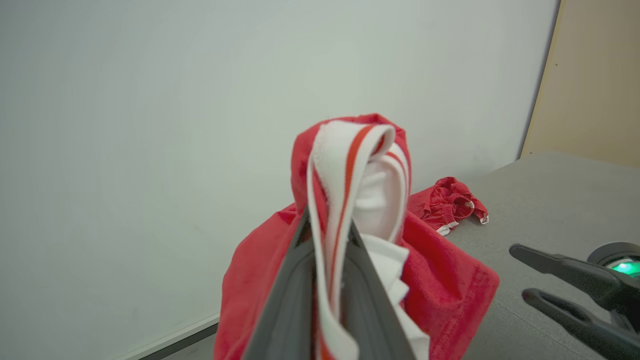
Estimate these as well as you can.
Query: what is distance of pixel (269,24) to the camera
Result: 55.0 cm
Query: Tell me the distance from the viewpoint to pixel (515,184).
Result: 74.5 cm
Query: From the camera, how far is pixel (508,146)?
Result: 139.2 cm
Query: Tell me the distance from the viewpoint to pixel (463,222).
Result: 60.8 cm
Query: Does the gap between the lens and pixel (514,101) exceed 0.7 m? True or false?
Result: True
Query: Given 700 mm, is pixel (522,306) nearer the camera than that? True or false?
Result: True
